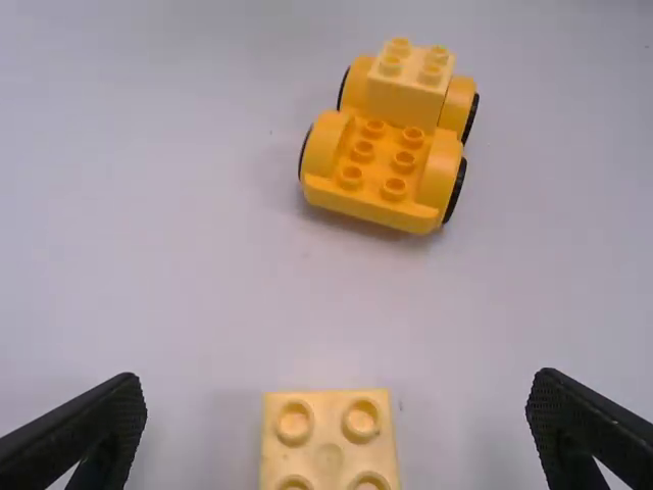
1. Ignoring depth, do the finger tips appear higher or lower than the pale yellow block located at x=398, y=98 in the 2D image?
Lower.
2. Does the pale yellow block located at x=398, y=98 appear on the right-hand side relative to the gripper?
Yes.
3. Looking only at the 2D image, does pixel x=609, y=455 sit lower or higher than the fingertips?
Lower.
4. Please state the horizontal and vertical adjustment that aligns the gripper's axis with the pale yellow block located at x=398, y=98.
2.6 cm to the right / 5.6 cm up.
